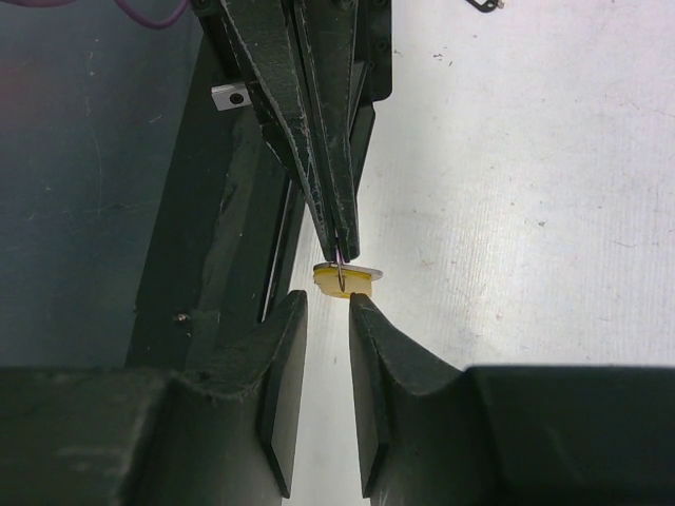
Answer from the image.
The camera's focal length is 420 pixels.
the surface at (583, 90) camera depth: 0.391 m
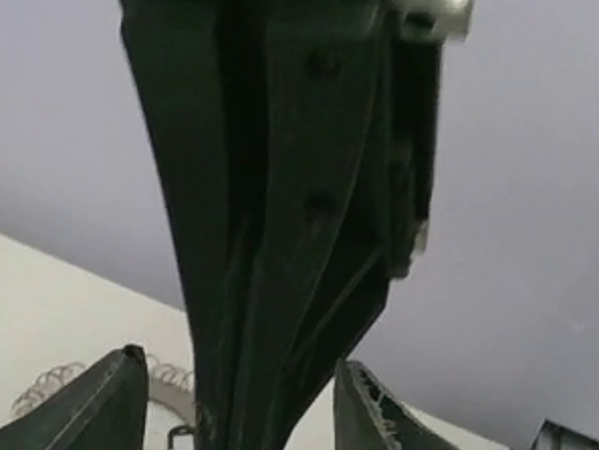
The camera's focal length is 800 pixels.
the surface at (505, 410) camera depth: 0.706 m
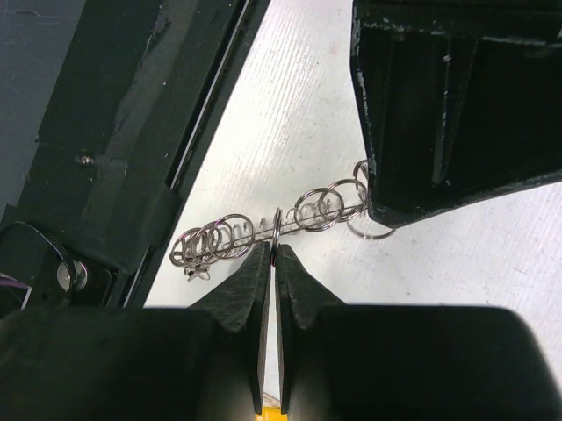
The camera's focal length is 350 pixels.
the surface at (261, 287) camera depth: 0.098 m
